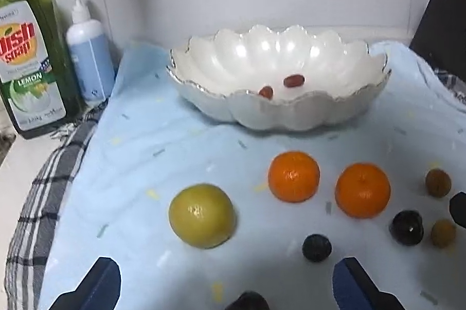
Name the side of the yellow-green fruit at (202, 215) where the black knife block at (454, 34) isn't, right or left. left
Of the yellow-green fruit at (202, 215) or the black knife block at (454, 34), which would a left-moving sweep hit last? the yellow-green fruit
